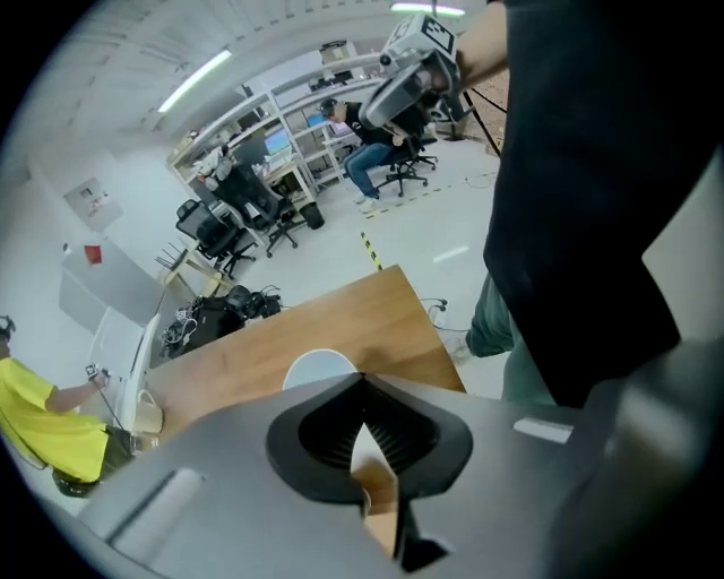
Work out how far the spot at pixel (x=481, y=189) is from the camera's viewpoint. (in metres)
1.56 meters
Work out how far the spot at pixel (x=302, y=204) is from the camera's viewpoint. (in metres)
2.15 meters
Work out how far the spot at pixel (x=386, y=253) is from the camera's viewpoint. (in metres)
1.39 meters
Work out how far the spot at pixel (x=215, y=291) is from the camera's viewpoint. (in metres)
1.55 meters
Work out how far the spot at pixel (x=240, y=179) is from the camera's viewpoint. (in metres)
1.18 meters
